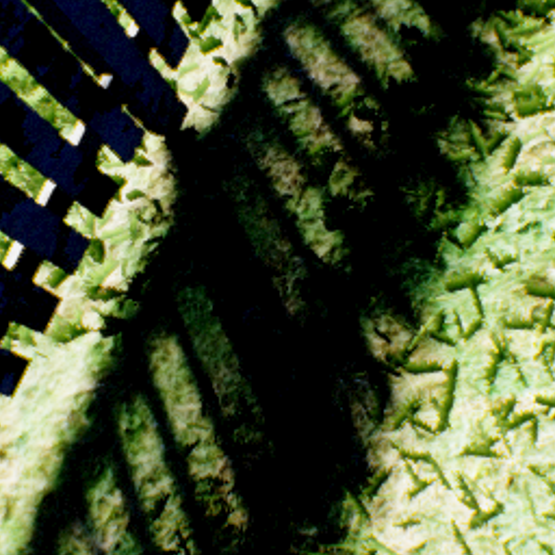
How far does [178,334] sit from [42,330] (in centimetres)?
42

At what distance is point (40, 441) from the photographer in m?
2.20

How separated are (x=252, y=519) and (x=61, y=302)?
1.00 m

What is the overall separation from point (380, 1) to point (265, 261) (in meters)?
1.01

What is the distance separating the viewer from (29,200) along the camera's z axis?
76.1 inches

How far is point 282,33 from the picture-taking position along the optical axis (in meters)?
2.46

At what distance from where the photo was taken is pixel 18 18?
1727 mm

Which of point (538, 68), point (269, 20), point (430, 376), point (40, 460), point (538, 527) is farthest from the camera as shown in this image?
point (269, 20)

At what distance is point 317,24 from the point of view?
242cm

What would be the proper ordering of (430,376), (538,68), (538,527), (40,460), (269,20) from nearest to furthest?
(538,527) < (430,376) < (538,68) < (40,460) < (269,20)

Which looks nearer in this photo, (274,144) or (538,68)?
(538,68)

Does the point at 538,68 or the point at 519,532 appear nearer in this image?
the point at 519,532

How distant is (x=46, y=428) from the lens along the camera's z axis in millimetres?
2215

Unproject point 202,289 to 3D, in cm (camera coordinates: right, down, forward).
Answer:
(-24, 3, 220)

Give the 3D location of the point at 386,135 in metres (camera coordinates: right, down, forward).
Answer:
(0.33, -0.45, 2.17)

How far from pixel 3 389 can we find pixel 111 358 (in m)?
0.34

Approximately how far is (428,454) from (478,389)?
0.68 ft

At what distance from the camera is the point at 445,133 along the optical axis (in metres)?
2.10

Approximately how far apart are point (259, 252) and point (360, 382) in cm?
52

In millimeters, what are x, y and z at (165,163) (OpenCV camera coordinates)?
(-406, -413, 2435)

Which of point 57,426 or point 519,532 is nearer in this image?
point 519,532

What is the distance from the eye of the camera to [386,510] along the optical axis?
1.80 m

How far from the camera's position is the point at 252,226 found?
222 cm
